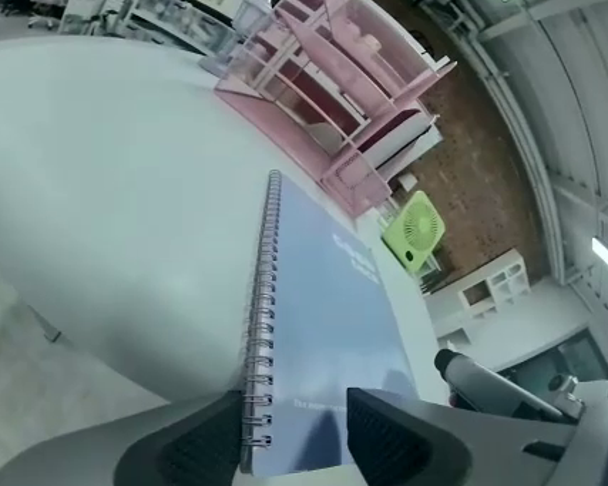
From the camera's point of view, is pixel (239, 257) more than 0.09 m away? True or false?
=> true
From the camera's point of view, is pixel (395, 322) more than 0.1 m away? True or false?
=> true
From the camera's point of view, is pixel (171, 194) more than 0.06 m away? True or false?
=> true
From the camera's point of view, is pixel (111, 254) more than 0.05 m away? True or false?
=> true
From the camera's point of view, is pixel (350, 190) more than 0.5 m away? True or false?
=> false
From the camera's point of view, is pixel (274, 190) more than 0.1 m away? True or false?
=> true
